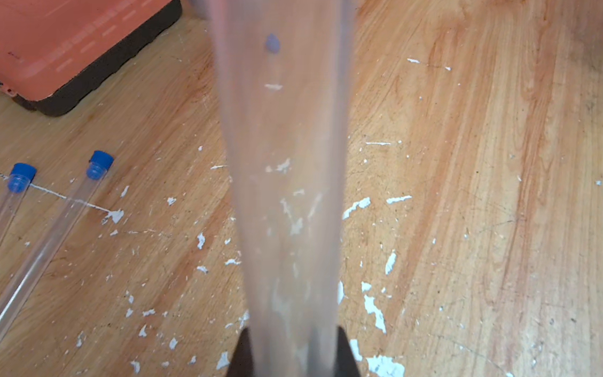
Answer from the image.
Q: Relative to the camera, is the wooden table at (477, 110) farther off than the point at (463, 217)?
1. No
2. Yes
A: 2. Yes
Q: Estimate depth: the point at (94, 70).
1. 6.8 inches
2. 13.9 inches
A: 2. 13.9 inches
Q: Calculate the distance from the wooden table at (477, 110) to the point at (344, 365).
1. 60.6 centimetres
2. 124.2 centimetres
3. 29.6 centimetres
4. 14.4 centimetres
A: 3. 29.6 centimetres
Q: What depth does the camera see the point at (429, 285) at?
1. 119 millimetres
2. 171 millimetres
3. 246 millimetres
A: 3. 246 millimetres
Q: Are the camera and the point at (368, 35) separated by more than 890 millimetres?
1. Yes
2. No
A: 2. No
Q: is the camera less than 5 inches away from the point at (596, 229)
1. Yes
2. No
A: 2. No
